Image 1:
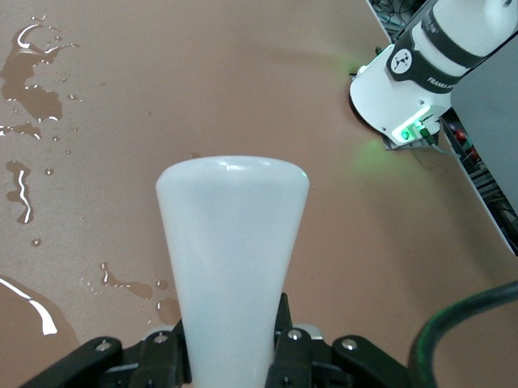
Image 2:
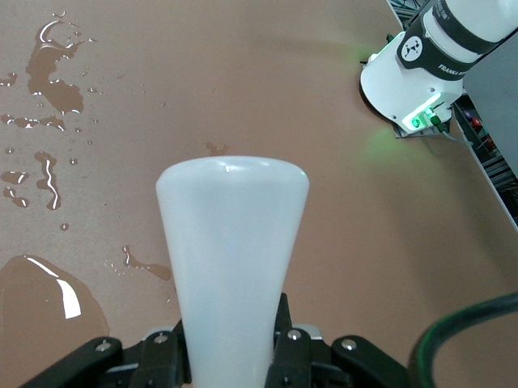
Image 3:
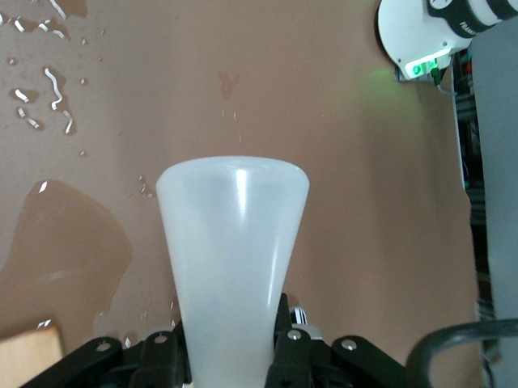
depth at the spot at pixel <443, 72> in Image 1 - 0.47 m
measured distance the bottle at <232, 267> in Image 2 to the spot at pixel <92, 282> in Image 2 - 0.26 m
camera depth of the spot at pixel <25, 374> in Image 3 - 0.30 m
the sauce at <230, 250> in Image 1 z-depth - 0.12 m
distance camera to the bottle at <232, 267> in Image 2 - 0.13 m
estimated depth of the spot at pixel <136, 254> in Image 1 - 0.34 m
